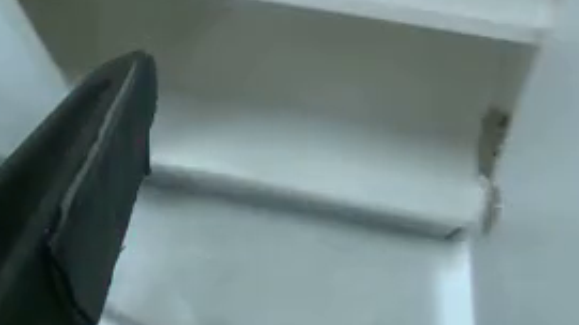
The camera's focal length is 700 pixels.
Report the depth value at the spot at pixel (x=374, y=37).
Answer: 29.8 inches
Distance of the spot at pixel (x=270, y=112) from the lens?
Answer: 28.6 inches
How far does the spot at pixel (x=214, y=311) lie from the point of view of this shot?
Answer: 30.3 inches
